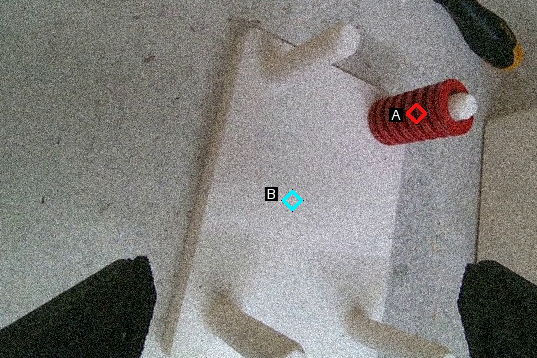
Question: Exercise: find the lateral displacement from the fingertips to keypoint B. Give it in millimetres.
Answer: 10 mm to the left

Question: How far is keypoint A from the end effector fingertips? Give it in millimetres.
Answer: 137 mm

